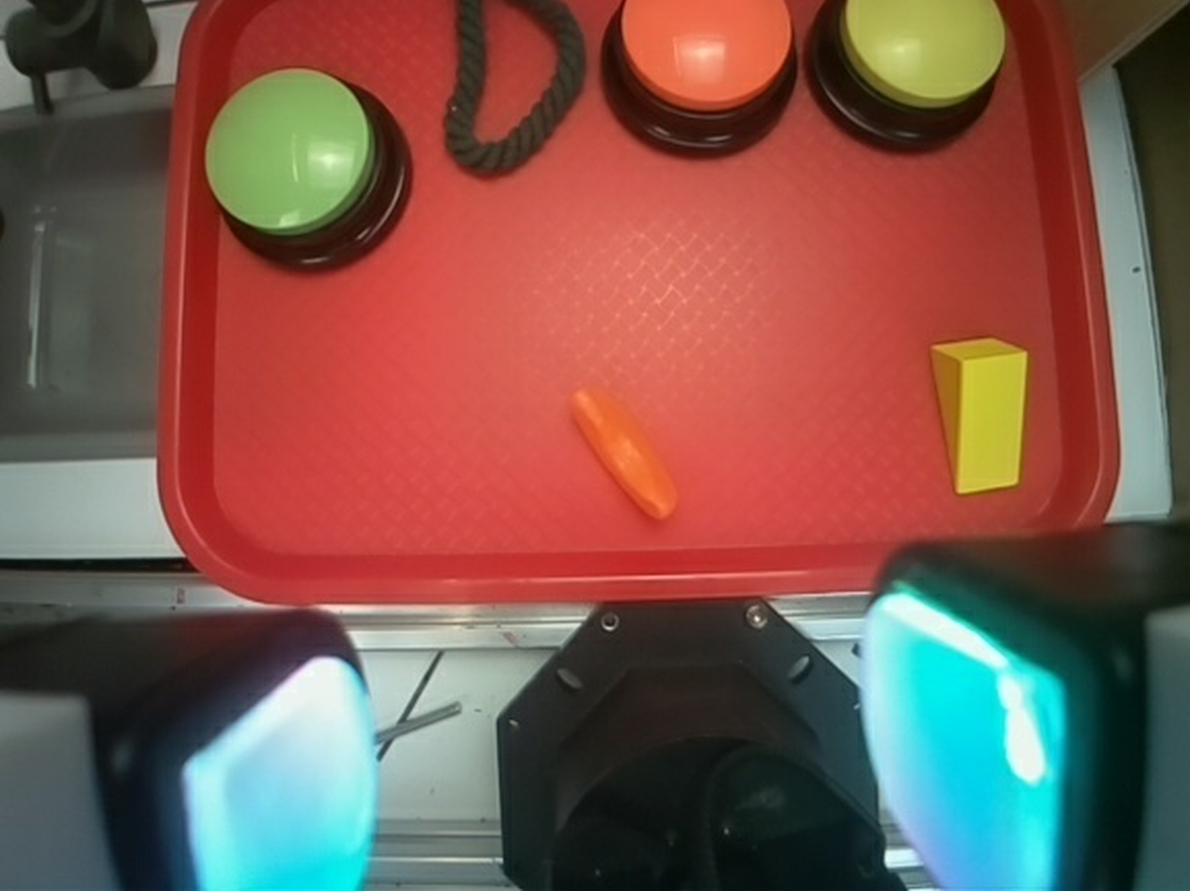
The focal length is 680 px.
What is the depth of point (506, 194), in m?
0.30
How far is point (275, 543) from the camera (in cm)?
28.6
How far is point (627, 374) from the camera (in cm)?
29.3
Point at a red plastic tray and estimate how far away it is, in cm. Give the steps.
Location: (374, 446)
Opposite edges: (167, 271), (1095, 252)
Apparent size = √((1095 - 167)² + (271 - 252)²) = 928 px
True size ≈ 39.9 cm
Depth = focal length · true size / apparent size = 680 · 39.9 / 928 = 29.2 cm
